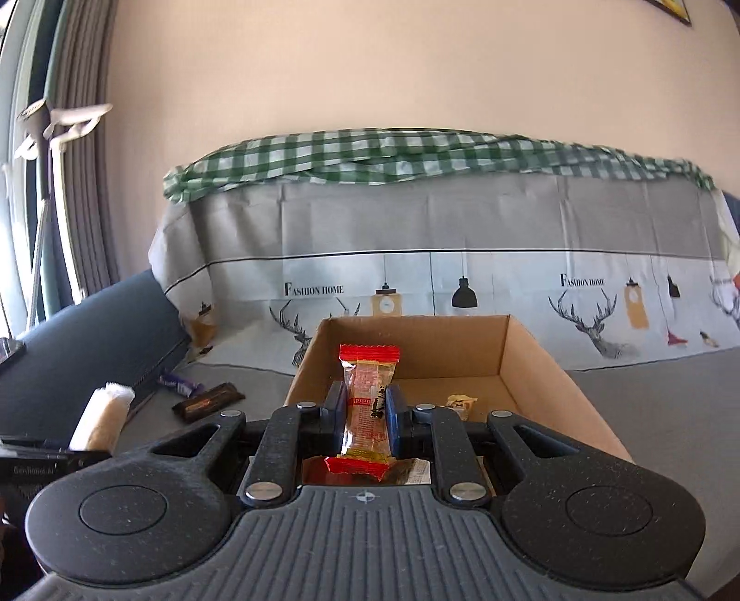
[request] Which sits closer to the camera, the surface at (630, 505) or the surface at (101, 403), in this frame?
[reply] surface at (630, 505)
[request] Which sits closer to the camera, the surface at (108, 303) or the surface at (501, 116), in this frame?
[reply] surface at (108, 303)
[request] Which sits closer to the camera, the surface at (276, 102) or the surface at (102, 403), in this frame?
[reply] surface at (102, 403)
